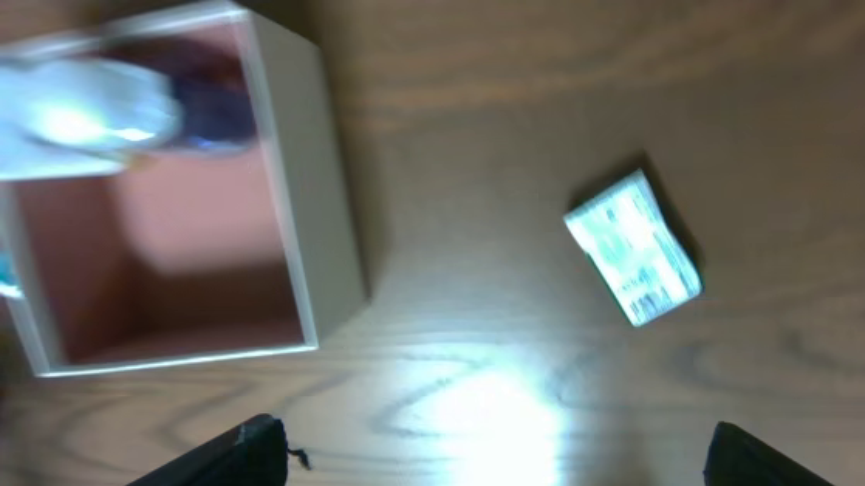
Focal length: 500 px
Measured side to side, is the small box larger than 120 millimetres?
no
How far does the small box extend at its longest? Measure in millimeters.
89 millimetres
The small box at (635, 249) to the container at (317, 232), how far? Measure in millimeters.
199 millimetres
How far into the scene is the small box, counting from the camera? Measure in millimeters.
319 millimetres
